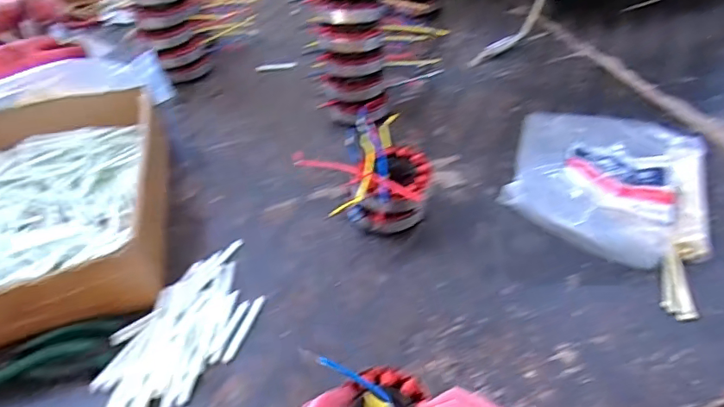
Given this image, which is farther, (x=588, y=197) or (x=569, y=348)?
(x=588, y=197)

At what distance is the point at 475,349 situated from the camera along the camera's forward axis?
0.445 metres

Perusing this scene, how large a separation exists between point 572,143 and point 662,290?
0.682 feet

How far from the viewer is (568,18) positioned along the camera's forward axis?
2.797 feet

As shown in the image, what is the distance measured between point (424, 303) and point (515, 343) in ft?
0.297

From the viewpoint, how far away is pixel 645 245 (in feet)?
1.606

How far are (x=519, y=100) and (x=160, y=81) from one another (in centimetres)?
53.6

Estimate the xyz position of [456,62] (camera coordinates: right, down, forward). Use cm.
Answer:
(15.6, -23.4, 79.2)

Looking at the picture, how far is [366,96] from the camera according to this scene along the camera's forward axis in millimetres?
693

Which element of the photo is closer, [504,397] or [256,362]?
[504,397]

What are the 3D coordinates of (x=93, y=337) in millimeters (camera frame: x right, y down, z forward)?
(-254, 126, 474)

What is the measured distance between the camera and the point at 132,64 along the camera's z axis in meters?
0.615

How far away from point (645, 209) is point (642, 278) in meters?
0.077

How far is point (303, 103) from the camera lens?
0.755 metres

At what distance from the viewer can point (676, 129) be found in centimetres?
61.6

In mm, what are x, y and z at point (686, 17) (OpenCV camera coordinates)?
(566, -325, 827)

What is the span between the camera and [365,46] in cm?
64.5

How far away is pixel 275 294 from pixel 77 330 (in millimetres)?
189

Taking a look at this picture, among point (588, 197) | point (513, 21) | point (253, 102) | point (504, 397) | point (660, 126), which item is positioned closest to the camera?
point (504, 397)

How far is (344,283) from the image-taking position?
0.510 m

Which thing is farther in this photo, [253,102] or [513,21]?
[513,21]

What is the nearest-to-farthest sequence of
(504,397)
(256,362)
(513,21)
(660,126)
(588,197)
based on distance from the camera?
(504,397), (256,362), (588,197), (660,126), (513,21)

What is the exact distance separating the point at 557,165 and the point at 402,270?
208 mm
